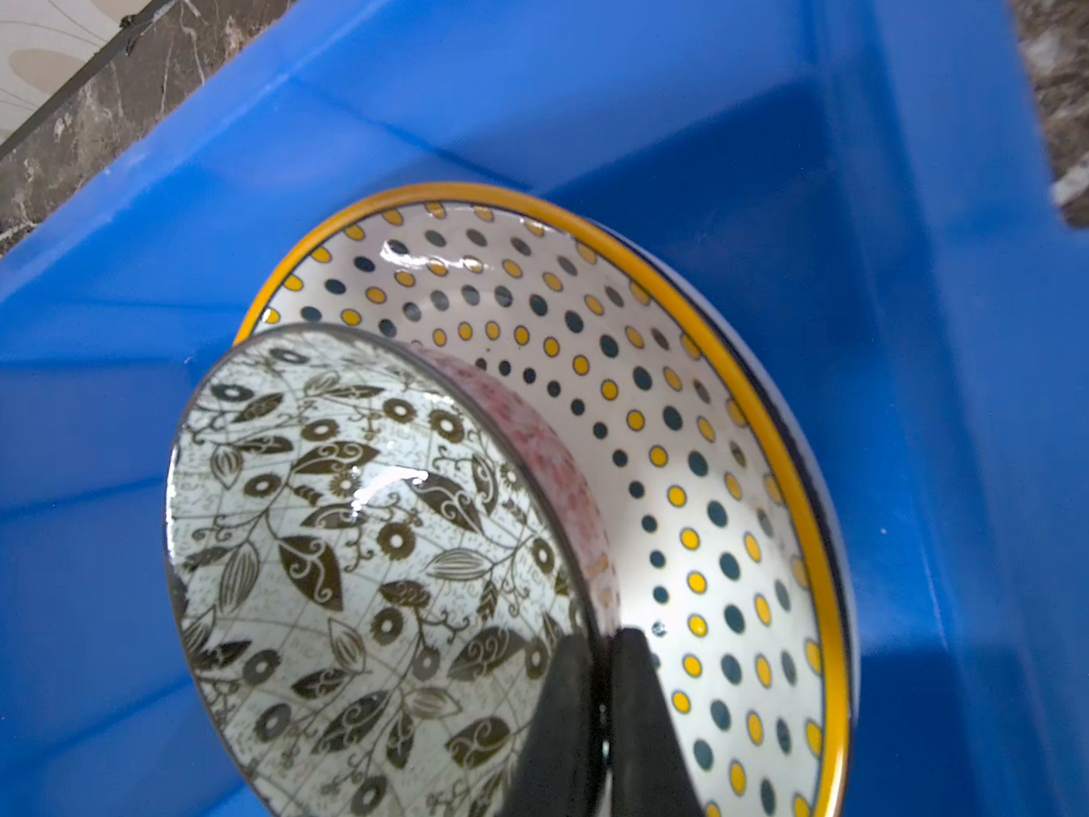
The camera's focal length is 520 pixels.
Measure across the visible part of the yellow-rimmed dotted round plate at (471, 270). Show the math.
True span: about 15.7 cm
Edge pixels: (353, 206), (853, 718)
Span in the image = sqrt((853 - 353)^2 + (718 - 206)^2) = 716 px
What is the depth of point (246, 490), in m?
0.133
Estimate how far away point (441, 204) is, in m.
0.130
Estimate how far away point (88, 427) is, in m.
0.247
